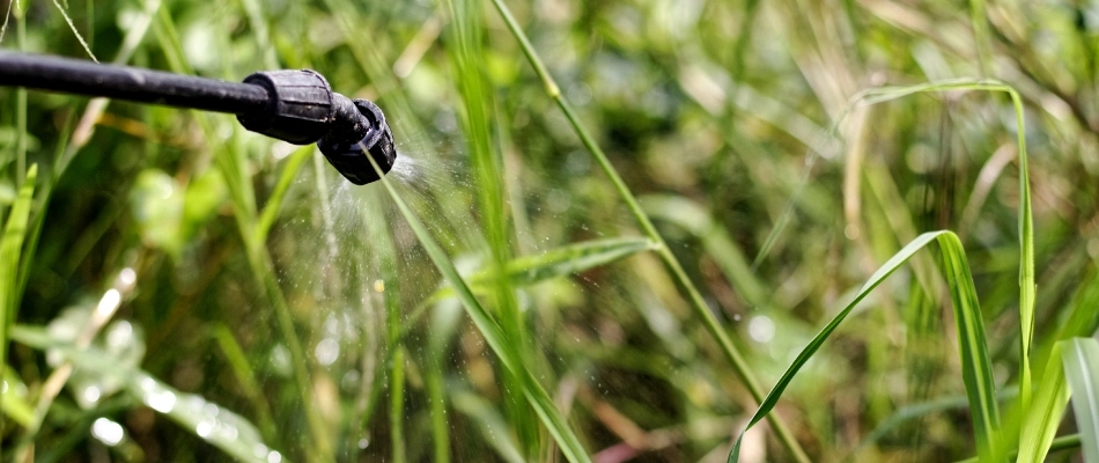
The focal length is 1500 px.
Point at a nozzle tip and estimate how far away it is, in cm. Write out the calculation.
Position in the image: (355, 147)
Endpoints: (343, 175), (384, 115)
Size in the image = sqrt((384 - 343)**2 + (175 - 115)**2) = 73 px
True size ~ 2.2 cm
Distance = focal length * true size / size in the image = 1500 * 2.2 / 73 = 45.2 cm
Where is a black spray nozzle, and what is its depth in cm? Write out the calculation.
Position in the image: (323, 122)
Endpoints: (244, 80), (396, 160)
Size in the image = sqrt((396 - 244)**2 + (160 - 80)**2) = 172 px
True size ~ 4.8 cm
Distance = focal length * true size / size in the image = 1500 * 4.8 / 172 = 41.9 cm
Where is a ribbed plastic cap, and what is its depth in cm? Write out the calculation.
Position in the image: (293, 105)
Endpoints: (237, 115), (336, 108)
Size in the image = sqrt((336 - 237)**2 + (115 - 108)**2) = 99 px
True size ~ 2.7 cm
Distance = focal length * true size / size in the image = 1500 * 2.7 / 99 = 40.9 cm
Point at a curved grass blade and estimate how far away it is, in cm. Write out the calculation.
Position in the image: (1024, 199)
Endpoints: (894, 88), (1029, 408)
Size in the image = sqrt((1029 - 894)**2 + (408 - 88)**2) = 347 px
True size ~ 11.2 cm
Distance = focal length * true size / size in the image = 1500 * 11.2 / 347 = 48.4 cm
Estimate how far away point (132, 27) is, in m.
0.73
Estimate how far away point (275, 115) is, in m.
0.40
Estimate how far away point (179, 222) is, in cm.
71.9
